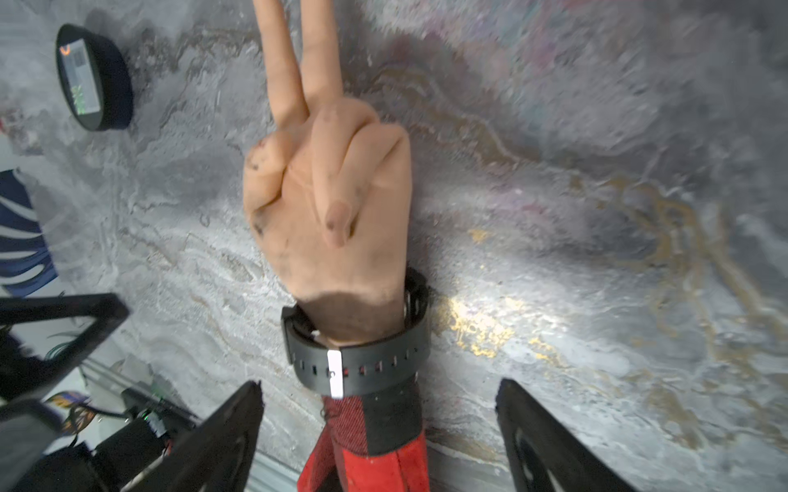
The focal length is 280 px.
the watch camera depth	0.123 m
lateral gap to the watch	left: 0.011 m
